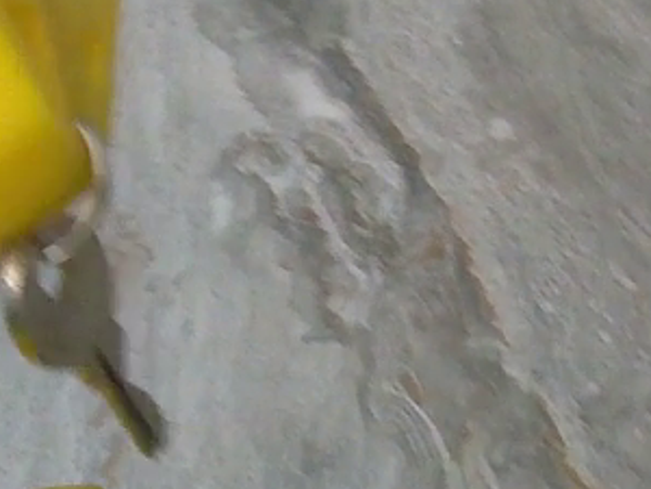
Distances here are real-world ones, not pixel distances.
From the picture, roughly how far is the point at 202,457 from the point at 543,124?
180mm

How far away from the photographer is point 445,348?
0.29 m

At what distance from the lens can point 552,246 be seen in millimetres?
307

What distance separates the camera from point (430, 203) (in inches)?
12.87

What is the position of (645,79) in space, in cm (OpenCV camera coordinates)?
(13.5, -7.0, 34.0)

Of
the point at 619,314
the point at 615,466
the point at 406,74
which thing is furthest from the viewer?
the point at 406,74

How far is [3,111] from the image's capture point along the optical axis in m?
0.07

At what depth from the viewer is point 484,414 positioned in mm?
280

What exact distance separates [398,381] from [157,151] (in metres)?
0.15

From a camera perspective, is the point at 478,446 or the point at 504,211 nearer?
the point at 478,446

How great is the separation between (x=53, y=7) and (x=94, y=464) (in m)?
0.24

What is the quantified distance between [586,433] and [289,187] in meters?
0.15

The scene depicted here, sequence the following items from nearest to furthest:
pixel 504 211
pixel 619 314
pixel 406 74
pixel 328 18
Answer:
pixel 619 314 → pixel 504 211 → pixel 406 74 → pixel 328 18

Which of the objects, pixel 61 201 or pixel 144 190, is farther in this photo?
pixel 144 190

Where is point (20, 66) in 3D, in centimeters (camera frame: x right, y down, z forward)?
(-2.3, -1.4, 7.0)

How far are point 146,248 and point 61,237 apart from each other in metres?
0.26

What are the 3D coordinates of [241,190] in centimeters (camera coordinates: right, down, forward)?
(-3.2, -2.2, 34.6)

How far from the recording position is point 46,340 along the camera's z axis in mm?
86

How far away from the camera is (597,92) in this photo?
0.34 metres

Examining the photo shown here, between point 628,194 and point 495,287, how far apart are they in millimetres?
65

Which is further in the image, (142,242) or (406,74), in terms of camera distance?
(406,74)

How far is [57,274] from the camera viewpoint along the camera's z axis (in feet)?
0.28

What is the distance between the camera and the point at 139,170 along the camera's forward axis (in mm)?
360
